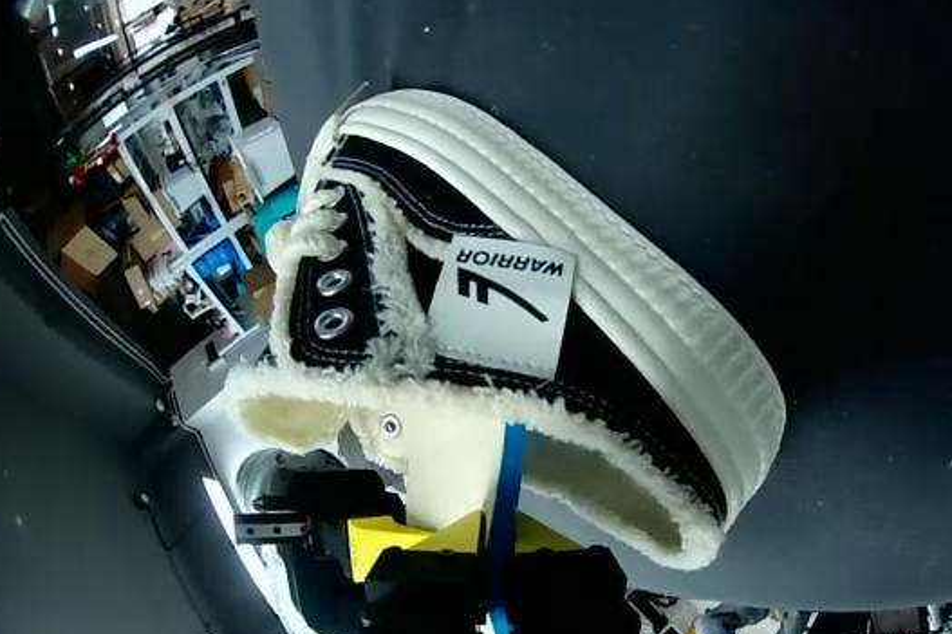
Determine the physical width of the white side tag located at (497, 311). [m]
Probably around 0.035m.

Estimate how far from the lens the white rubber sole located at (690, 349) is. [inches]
Roughly 3.4in from the viewpoint.

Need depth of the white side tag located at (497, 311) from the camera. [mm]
It's roughly 94mm from the lens.

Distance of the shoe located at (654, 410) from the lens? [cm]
I'd say 8.5cm.

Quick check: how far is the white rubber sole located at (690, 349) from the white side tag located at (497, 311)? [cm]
Close to 5.1cm.

